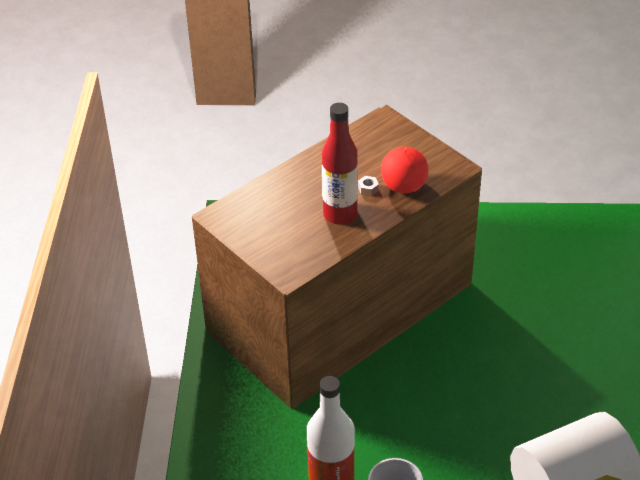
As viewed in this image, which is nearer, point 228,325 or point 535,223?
point 228,325

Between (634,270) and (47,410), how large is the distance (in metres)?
1.17

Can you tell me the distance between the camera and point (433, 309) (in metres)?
2.41

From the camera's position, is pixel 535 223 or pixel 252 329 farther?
pixel 535 223

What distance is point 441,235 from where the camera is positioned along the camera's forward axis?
2.28 meters

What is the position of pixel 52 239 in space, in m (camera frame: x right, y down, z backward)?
(-0.452, -0.001, -2.107)

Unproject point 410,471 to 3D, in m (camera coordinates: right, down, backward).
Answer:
(0.148, 0.379, -2.044)

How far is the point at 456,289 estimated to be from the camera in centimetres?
242.9

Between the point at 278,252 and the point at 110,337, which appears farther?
the point at 110,337

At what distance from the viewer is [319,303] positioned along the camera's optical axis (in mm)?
2119

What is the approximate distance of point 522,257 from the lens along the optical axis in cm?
251.1

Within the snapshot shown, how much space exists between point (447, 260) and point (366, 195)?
23.8cm

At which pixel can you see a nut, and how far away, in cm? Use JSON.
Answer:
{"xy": [368, 186], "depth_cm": 219.9}

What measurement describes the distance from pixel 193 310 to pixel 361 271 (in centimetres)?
42.4

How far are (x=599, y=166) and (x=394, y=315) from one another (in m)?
1.51

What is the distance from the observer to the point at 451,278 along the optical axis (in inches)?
94.16

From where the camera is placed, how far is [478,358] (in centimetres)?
232.4

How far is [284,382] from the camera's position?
2.21 m
